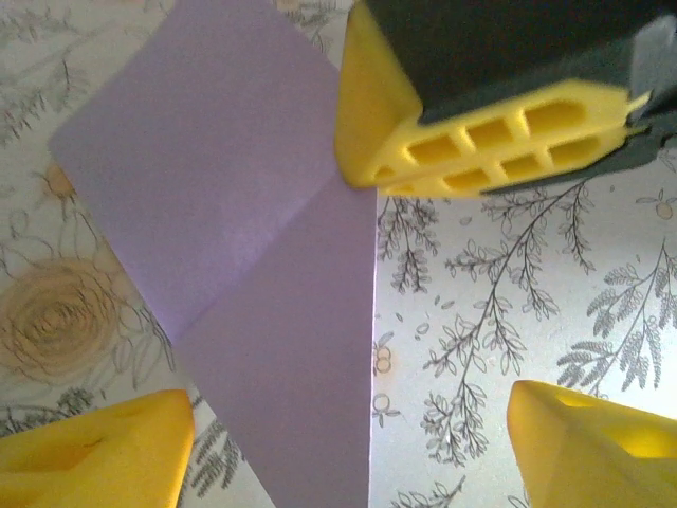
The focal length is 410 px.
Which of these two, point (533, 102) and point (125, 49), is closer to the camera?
point (533, 102)

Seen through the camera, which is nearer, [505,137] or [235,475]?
[505,137]

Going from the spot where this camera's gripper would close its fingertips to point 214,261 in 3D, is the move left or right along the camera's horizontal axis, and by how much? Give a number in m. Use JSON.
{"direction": "left", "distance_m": 0.037}

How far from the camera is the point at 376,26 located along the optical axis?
0.081m

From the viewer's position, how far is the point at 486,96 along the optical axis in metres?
0.068

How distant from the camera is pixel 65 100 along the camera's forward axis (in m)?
0.168

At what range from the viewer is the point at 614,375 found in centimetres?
15.7

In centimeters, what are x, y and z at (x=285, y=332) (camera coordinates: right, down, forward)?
(-1.5, 2.0, 10.7)

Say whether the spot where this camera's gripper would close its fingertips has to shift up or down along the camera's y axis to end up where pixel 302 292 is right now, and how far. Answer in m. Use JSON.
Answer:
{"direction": "up", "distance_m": 0.024}

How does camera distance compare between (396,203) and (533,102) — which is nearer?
(533,102)

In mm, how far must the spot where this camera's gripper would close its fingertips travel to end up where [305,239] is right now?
44

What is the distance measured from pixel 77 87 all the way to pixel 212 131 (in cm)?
9.2

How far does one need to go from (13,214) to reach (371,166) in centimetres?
13.8

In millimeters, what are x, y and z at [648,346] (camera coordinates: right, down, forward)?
(123, 37, 163)

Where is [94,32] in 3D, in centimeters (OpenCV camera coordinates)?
(-11.1, -9.9, 18.2)

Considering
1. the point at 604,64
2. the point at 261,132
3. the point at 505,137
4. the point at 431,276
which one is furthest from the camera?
the point at 431,276

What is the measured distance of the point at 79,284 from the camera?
143 mm

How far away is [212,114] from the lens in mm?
127

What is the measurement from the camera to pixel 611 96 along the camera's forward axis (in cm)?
6.8

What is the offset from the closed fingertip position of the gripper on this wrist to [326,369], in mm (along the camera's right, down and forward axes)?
(-6, -5, 10)

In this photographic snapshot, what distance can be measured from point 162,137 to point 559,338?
15.9 cm

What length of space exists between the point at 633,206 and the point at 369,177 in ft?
0.506

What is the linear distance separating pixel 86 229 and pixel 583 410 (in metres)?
0.162

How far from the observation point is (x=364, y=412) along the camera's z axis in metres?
0.100

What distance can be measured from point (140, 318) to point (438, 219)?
11.9 centimetres

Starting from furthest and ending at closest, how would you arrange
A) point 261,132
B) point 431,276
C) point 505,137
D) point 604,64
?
point 431,276, point 261,132, point 505,137, point 604,64

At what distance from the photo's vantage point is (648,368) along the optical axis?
0.523 feet
